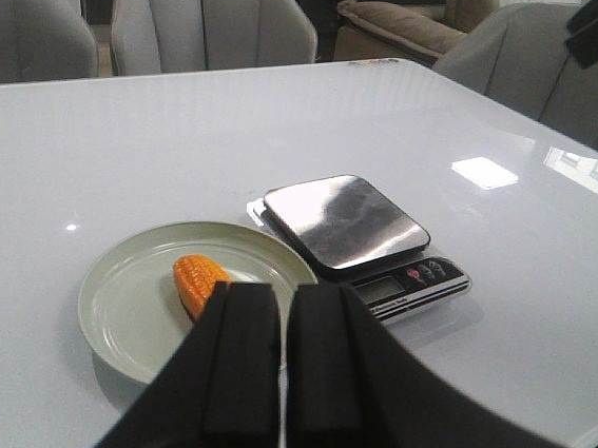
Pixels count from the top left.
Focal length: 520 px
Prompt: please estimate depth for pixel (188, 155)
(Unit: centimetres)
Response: Around 67.5 centimetres.

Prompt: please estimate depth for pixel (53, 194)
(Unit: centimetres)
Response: Around 56.4 centimetres.

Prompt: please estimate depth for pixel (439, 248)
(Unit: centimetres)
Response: Around 58.3 centimetres.

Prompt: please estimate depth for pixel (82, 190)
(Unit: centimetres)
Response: Around 57.9 centimetres.

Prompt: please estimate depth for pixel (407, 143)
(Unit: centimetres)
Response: Around 79.7 centimetres.

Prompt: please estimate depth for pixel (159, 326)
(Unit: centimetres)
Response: Around 42.2 centimetres.

